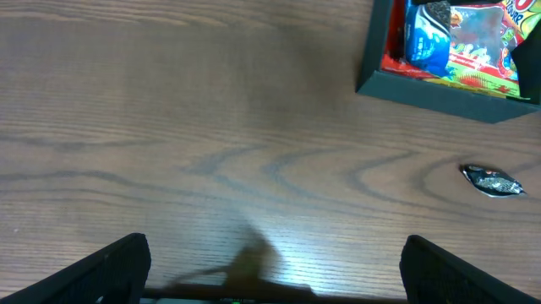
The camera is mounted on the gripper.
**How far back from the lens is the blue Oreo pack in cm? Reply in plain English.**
The picture puts the blue Oreo pack at a depth of 32.2 cm.

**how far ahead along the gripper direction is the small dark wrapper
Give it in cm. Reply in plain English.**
Ignoring sideways offset, the small dark wrapper is ahead of the fingertips along the gripper's pointing direction by 24.7 cm.

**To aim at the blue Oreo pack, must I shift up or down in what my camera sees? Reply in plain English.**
Seen from the hand camera, aiming at the blue Oreo pack calls for a shift up.

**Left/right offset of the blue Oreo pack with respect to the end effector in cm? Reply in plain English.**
The TCP must translate sideways to align with the blue Oreo pack, by 18.3 cm to the right.

